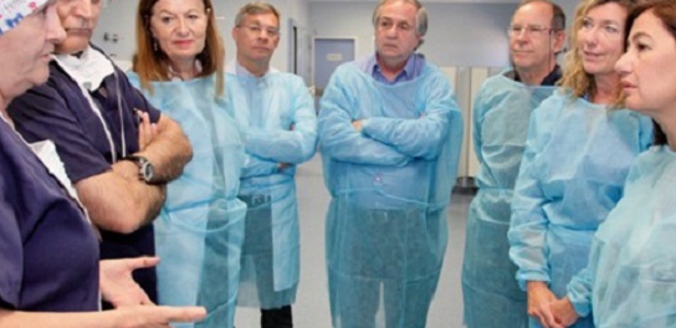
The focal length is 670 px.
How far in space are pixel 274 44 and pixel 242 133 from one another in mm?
632

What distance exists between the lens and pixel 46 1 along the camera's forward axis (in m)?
0.88

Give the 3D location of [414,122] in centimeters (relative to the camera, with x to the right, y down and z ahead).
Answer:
(25, -14, 219)

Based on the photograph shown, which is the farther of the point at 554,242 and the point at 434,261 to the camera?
the point at 434,261

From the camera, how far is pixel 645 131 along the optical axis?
62.7 inches

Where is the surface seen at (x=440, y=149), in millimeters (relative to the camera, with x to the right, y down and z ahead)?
(354, -49, 2314)

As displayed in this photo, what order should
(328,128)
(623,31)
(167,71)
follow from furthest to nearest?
1. (328,128)
2. (167,71)
3. (623,31)

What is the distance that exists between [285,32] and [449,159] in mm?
8038

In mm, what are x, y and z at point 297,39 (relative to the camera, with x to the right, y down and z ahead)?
(-696, -2152, 11541)

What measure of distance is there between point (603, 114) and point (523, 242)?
15.0 inches

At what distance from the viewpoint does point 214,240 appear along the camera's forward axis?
1.85m

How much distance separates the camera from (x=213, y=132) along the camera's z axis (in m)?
1.84

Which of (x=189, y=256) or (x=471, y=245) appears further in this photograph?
(x=471, y=245)

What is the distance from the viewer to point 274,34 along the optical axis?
254 centimetres

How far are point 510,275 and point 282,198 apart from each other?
2.76ft

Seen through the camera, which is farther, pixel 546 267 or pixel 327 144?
pixel 327 144

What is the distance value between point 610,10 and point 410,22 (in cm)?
75

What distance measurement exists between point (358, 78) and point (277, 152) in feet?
1.24

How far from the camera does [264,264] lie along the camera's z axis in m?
2.42

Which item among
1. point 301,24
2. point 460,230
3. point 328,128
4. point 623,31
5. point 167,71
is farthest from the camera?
point 301,24

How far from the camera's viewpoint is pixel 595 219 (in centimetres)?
162

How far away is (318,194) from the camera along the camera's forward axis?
259 inches

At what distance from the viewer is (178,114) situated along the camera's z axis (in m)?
1.83
